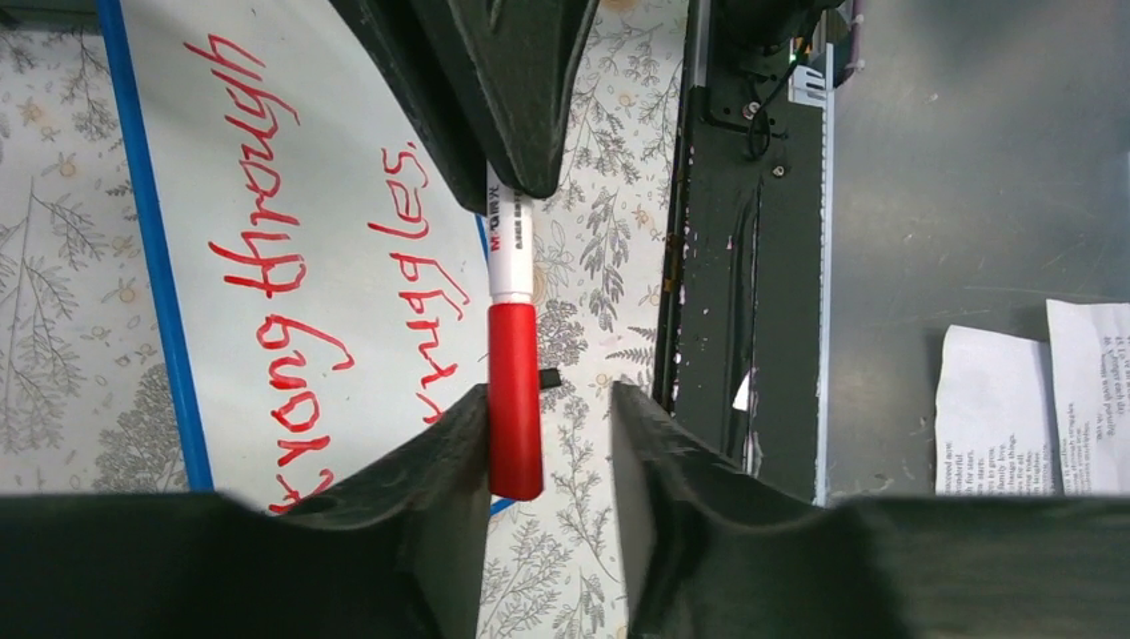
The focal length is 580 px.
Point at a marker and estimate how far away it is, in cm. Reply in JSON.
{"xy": [512, 316], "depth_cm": 12.3}
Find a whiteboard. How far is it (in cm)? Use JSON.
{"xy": [312, 232], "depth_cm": 25.5}
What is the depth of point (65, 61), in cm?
36.4
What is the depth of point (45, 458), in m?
0.330
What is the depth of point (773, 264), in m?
0.455
